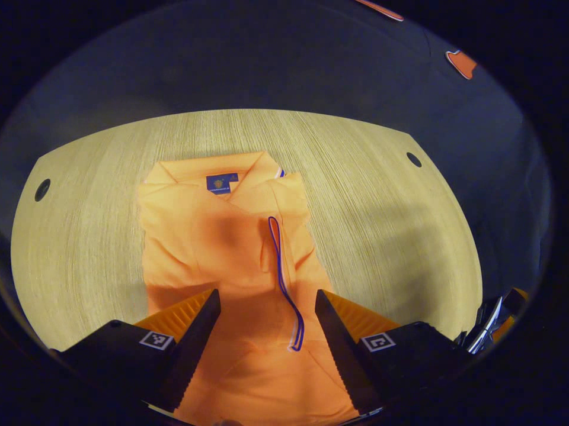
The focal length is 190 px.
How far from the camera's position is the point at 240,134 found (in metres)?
0.276

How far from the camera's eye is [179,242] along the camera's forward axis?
6.52 inches

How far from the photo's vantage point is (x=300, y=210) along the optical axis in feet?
0.739

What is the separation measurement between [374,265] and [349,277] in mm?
42

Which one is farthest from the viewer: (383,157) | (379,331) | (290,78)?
(383,157)

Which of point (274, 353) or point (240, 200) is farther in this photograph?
point (240, 200)

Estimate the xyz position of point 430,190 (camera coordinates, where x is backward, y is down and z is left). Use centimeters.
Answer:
(-33.9, -6.1, -33.6)

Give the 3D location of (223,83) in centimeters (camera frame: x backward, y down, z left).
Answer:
(-25.3, -27.0, 10.3)

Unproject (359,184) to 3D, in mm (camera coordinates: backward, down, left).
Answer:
(-281, -52, -119)

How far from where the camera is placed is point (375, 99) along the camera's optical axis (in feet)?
1.114

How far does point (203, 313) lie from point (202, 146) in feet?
0.817

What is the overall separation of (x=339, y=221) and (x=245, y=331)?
181 millimetres

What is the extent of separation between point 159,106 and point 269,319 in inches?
16.74

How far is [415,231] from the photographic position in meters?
0.263

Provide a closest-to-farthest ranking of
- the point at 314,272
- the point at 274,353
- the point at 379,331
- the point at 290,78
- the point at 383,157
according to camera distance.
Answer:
the point at 379,331, the point at 274,353, the point at 314,272, the point at 290,78, the point at 383,157

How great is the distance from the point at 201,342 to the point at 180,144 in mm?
286

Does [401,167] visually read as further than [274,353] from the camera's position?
Yes

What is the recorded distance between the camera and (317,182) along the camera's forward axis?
261mm

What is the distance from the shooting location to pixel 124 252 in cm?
15.0

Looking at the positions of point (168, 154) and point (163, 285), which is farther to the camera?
point (168, 154)

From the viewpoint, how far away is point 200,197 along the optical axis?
0.631 feet

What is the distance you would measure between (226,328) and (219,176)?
19.7cm

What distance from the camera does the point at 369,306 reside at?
0.185 metres
